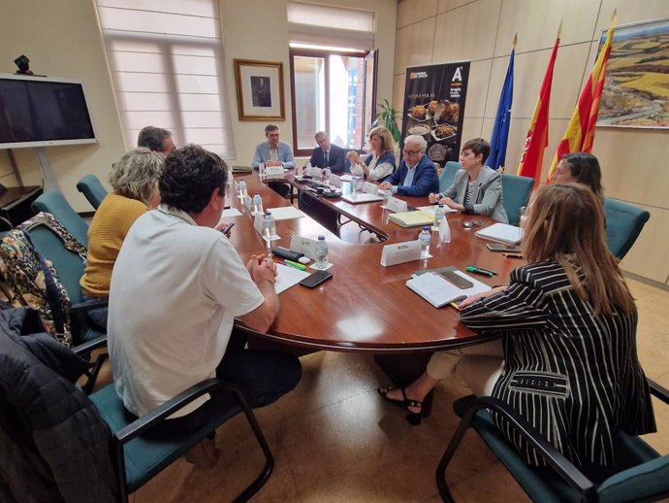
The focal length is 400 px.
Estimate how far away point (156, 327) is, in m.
1.152
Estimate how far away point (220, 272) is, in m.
1.157
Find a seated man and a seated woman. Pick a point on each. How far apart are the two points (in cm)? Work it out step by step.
Seated man: at (191, 306), depth ~ 116.3 cm
Seated woman: at (556, 337), depth ~ 118.8 cm
Gap in the image plane ~ 107.8 cm
Depth gap = 118.8 - 116.3 = 2.5 cm
Total distance = sqrt(gap in the image plane**2 + depth gap**2) = sqrt(107.8**2 + 2.5**2) = 107.8 cm
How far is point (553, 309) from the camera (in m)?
1.185
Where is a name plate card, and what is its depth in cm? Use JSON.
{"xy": [400, 252], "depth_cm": 177.5}
